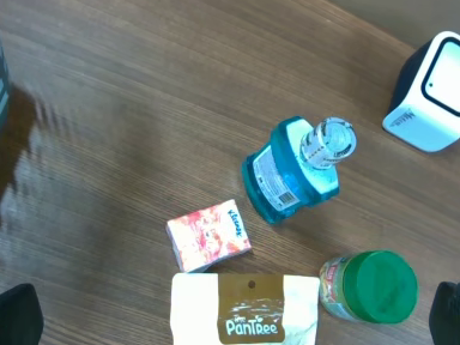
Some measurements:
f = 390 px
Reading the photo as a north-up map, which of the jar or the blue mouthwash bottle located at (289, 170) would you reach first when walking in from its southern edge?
the jar
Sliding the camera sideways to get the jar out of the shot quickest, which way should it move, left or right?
left
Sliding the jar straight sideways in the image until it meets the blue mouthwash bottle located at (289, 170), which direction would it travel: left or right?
left
